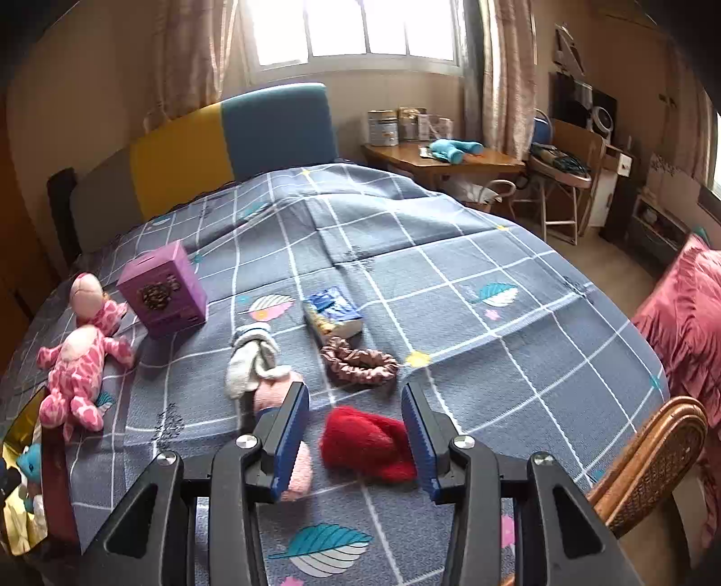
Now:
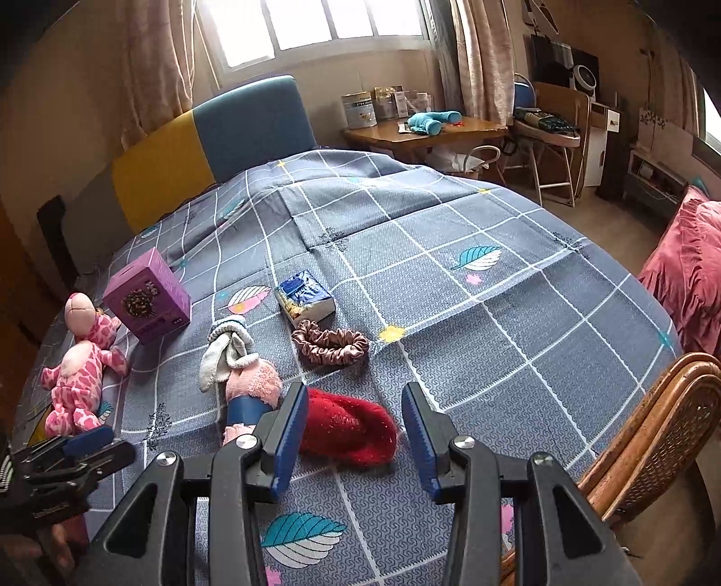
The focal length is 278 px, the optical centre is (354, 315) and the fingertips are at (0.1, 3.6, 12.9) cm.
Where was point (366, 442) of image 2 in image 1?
[394, 459]
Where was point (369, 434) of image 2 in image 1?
[398, 452]
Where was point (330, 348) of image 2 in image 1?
[360, 368]
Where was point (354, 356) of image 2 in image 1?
[385, 378]
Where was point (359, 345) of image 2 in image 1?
[390, 367]
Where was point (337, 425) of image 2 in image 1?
[367, 442]
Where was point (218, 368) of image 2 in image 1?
[248, 377]
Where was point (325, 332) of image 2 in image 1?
[355, 352]
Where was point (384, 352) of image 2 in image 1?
[412, 376]
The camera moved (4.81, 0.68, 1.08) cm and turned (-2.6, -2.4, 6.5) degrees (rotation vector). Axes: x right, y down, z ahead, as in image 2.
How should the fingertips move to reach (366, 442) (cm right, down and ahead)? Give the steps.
Match in image 1: (394, 459)
Lens distortion: too large to triangulate
Depth ≈ 20.1 cm
Right of the camera ≈ 0.9 cm
Down from the camera ≈ 10.0 cm
Offset = (right, down, depth) - fingertips = (0.9, 10.0, 20.1) - (0.1, 3.6, 12.9) = (0.8, 6.4, 7.2) cm
Between the fingers? no
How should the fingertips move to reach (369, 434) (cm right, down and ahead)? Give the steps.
Match in image 1: (398, 452)
Lens distortion: too large to triangulate
Depth ≈ 20.1 cm
Right of the camera ≈ 1.2 cm
Down from the camera ≈ 9.3 cm
Offset = (right, down, depth) - fingertips = (1.2, 9.3, 20.1) - (0.1, 3.6, 12.9) = (1.1, 5.7, 7.2) cm
Between the fingers? no
